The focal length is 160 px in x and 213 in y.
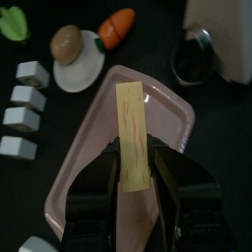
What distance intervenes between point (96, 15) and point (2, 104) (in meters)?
0.24

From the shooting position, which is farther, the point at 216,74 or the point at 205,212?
the point at 216,74

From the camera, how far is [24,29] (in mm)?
316

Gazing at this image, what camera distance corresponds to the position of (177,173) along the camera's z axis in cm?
8.1

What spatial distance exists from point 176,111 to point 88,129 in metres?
0.14

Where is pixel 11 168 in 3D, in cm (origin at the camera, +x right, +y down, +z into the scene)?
(-20.3, 5.8, 26.9)

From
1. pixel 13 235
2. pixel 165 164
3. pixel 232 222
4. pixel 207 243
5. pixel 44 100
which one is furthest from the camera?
pixel 44 100

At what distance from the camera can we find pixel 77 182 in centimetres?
7.9

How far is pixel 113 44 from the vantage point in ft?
0.89

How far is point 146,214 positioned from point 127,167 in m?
0.11

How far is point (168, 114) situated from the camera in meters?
0.24

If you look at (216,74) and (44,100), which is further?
(44,100)

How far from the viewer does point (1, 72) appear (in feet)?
1.09

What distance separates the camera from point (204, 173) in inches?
3.10

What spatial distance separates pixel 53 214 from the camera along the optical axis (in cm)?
22.3

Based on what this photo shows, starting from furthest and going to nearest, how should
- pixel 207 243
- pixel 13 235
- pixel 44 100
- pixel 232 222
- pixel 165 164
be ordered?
pixel 44 100 > pixel 13 235 > pixel 232 222 > pixel 165 164 > pixel 207 243

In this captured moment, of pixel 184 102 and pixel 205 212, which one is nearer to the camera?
pixel 205 212

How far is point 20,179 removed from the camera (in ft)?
0.85

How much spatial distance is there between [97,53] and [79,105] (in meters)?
0.08

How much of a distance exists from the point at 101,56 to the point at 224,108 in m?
0.21

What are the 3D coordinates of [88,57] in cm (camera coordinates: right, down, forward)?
(-7.4, -9.7, 29.5)

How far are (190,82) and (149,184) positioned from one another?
5.66 inches

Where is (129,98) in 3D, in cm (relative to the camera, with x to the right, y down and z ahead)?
(0.2, -1.7, 13.1)
